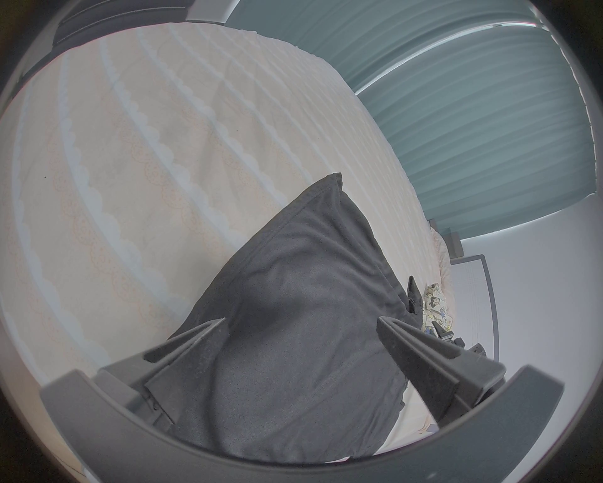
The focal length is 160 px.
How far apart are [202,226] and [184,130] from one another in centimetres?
11.3

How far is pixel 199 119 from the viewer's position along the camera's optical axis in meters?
0.143

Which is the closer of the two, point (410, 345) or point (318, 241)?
point (410, 345)

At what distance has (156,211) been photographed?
0.106m

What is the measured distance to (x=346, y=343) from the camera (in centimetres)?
20.6

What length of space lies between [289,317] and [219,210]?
5.00 inches

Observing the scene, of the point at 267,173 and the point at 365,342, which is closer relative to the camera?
the point at 267,173

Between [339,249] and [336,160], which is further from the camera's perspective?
[336,160]

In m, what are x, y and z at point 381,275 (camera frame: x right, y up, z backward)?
(0.153, -0.066, -0.290)

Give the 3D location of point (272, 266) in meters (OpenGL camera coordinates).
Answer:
(-0.028, -0.026, -0.161)

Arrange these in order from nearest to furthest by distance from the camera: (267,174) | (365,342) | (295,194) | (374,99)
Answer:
(267,174)
(295,194)
(365,342)
(374,99)

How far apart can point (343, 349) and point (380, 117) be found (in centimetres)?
155.1

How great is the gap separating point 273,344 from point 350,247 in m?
0.177

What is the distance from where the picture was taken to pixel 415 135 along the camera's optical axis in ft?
3.295

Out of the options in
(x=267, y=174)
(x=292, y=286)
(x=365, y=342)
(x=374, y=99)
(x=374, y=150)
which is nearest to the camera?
(x=292, y=286)

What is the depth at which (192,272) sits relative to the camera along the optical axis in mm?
117

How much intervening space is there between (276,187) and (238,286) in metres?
0.125

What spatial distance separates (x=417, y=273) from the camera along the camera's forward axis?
1.825 ft

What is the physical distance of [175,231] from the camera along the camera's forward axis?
0.375 feet

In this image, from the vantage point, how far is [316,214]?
21.7 cm

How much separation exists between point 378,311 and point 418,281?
41.9cm

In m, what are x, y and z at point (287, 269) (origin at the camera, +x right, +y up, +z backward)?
(-0.014, -0.030, -0.171)

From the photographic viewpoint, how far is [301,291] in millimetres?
176
